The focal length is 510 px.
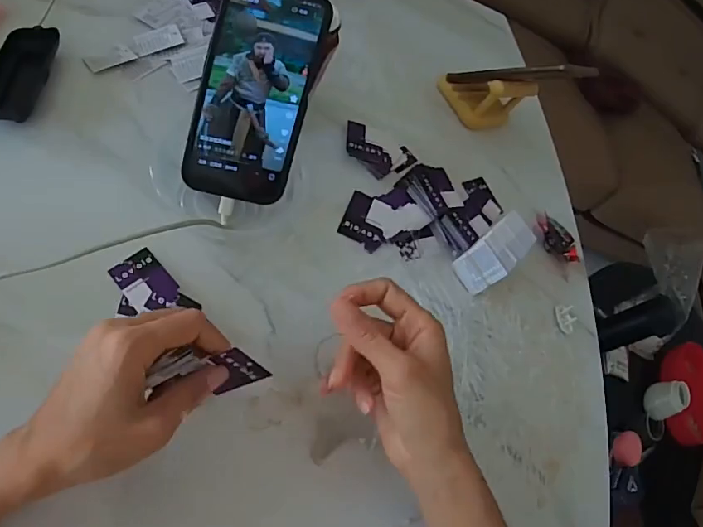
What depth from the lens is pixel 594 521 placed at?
42.3 centimetres

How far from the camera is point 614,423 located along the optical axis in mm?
994

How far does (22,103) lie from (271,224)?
9.50 inches

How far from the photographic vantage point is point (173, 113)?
1.363 feet

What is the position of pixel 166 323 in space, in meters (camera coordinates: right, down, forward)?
(-0.094, 0.030, 0.247)

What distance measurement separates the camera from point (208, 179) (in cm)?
36.9

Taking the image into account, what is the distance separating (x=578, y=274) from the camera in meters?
0.55

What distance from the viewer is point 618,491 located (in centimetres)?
75.1

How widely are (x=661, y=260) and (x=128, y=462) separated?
3.781ft

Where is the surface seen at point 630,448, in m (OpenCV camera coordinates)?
(0.543, 0.319, 0.812)

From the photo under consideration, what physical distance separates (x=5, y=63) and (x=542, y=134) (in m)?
0.63

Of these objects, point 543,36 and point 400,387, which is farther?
point 543,36

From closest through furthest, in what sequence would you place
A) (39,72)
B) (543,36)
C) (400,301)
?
(400,301), (39,72), (543,36)

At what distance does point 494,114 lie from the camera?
57.4cm

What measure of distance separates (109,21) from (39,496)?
44.5 centimetres

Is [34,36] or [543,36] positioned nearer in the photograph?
[34,36]

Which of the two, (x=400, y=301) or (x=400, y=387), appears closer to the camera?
(x=400, y=387)

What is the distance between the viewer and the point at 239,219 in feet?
1.29

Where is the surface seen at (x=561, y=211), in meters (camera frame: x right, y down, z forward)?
(0.254, -0.068, 0.575)

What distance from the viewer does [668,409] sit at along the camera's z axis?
3.146 feet

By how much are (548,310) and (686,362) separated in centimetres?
100.7

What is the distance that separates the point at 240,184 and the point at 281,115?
0.200ft

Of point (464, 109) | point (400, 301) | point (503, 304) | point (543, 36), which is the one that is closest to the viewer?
point (400, 301)
